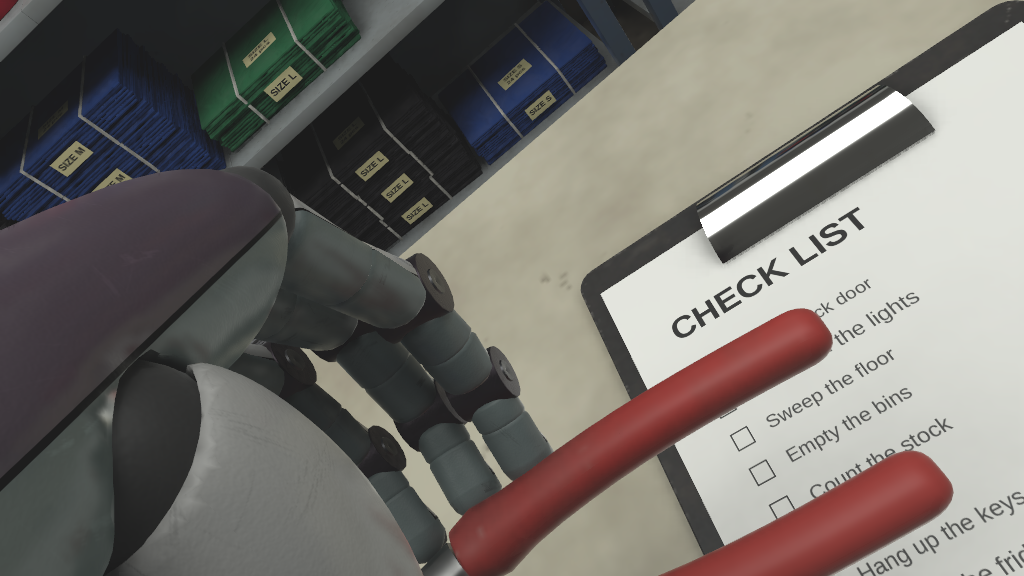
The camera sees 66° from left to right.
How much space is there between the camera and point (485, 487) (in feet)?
0.64

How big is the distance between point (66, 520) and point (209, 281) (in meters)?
0.04

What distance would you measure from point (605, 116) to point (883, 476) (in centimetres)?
32.3

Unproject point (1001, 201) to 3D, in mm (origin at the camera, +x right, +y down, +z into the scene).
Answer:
(183, -32, 292)

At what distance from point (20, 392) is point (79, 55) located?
171.3 cm

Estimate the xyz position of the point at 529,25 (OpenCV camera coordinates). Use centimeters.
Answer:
(3.6, -53.9, 160.6)

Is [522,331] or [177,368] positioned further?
[522,331]

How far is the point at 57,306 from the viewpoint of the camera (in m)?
0.07

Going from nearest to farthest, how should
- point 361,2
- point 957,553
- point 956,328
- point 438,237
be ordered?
point 957,553 < point 956,328 < point 438,237 < point 361,2

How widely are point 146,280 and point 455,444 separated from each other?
12.1cm

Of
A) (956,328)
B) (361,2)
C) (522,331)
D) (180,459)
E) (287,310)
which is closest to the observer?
(180,459)

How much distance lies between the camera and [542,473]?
7.35 inches

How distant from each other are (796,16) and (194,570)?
1.336ft

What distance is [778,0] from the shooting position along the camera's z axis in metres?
0.41

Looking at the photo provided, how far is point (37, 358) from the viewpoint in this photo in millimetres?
70

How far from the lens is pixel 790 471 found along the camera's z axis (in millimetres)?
284

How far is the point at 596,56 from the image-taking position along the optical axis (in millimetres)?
1493

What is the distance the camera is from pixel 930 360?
0.28 m

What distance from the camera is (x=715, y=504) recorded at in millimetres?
293

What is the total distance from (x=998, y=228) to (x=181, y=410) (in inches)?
11.78

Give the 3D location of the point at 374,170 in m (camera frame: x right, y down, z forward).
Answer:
(-0.257, -0.219, 1.460)

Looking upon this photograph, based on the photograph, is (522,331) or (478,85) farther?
(478,85)

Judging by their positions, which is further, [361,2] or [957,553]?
[361,2]
